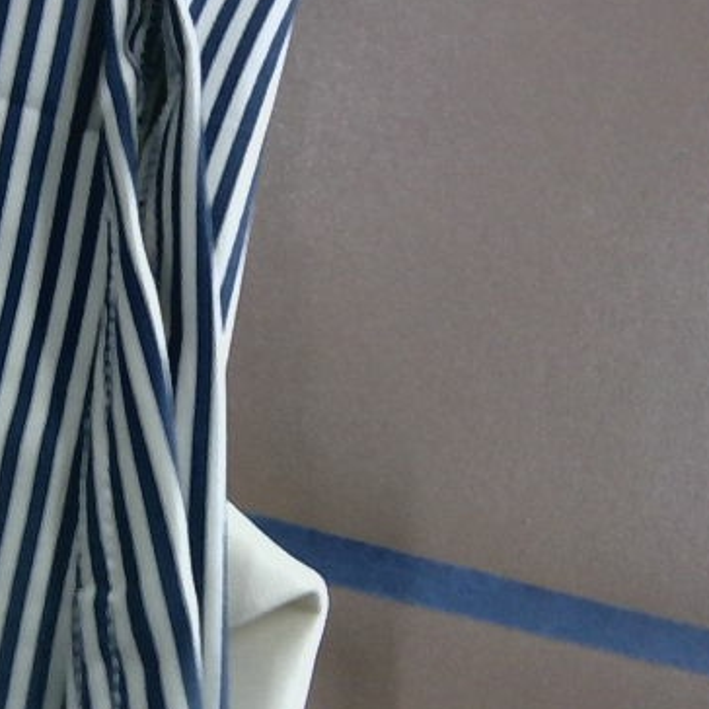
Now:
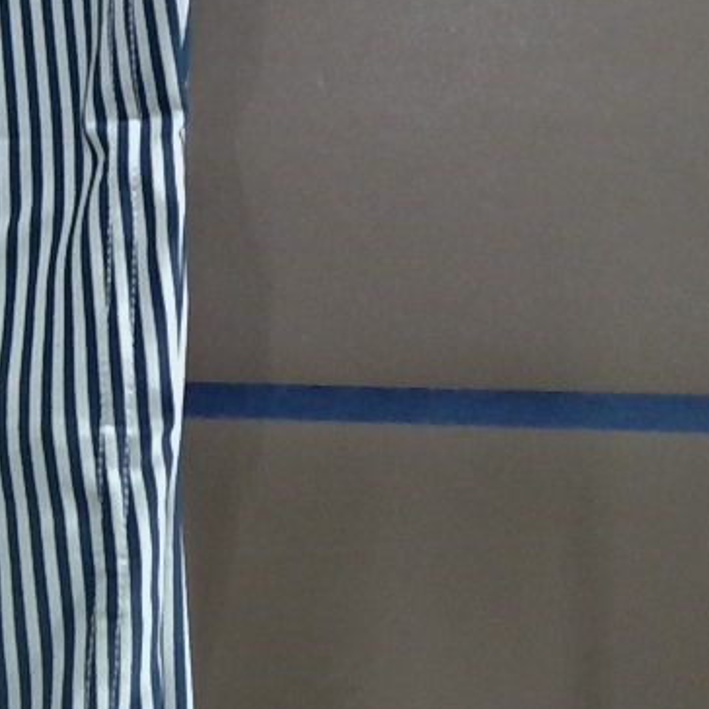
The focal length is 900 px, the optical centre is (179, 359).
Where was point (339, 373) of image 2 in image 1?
[560, 575]
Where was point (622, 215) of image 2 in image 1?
out of view
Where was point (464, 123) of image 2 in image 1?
out of view
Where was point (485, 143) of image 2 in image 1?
out of view
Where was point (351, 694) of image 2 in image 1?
out of view
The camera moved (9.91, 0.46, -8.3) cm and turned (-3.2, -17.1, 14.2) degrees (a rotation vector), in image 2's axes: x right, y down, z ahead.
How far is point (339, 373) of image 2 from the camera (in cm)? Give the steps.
In image 1: (560, 575)
Lens distortion: small
Corrected for the turn = (560, 575) rotated by (3.2, 17.1, -14.2) degrees = (974, 405)
Parallax in x = 974 − 339 = 635 px
Pixels from centre = 974 − 179 = 795 px
Depth = (focal length × move right − pixels from centre × move ahead) / parallax = (900 × 9.91 − 795 × (-8.3)) / 635 = (8919 − (-6598.5)) / 635 = 15517.5 / 635 = 24.4 cm
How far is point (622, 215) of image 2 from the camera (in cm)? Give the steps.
In image 1: out of view, so can't triangulate
Estimated depth ≈ 24.3 cm
